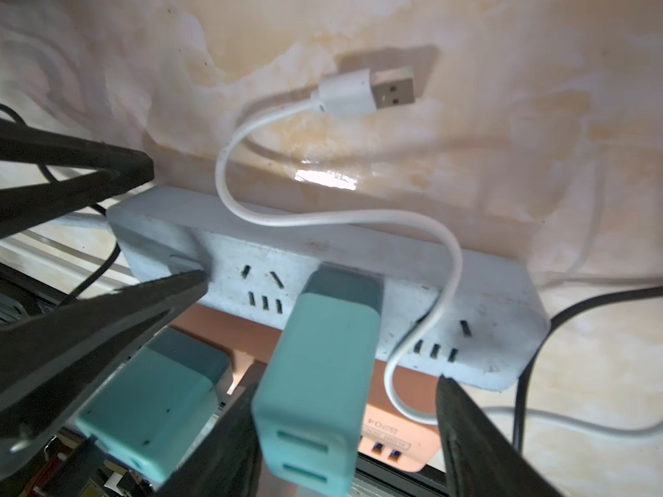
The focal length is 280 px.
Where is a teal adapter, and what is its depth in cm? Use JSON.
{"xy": [310, 397], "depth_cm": 6.9}
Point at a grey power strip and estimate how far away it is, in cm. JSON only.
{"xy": [175, 228], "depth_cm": 11.3}
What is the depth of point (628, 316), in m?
0.11
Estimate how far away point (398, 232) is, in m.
0.11
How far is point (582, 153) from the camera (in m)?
0.09
